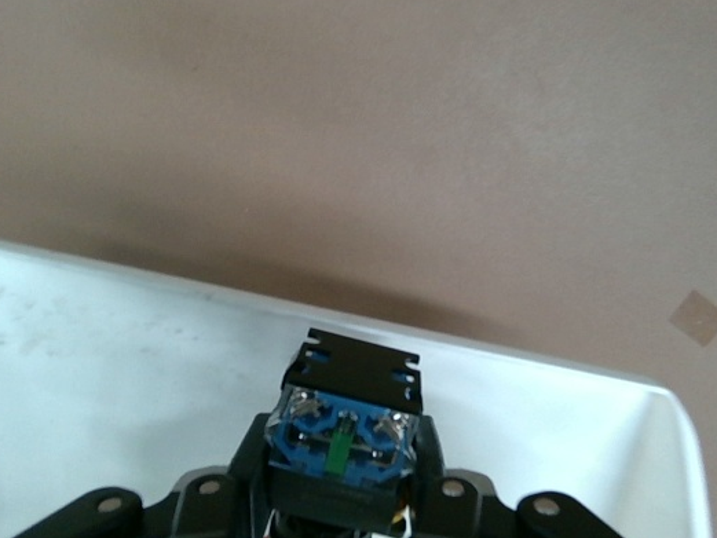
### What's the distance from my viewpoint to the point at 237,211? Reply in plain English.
The camera is 12.4 inches from the point at 237,211.

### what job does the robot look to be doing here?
Picking or placing a small part at a bin

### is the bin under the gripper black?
No, it's white.

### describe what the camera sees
A black gripper holds a small blue, black and clear part with a green piece in it, over a white bin on a beige surface.

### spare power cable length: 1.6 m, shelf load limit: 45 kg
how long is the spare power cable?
1.6 m

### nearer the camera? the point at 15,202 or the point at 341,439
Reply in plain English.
The nearer one is the point at 341,439.

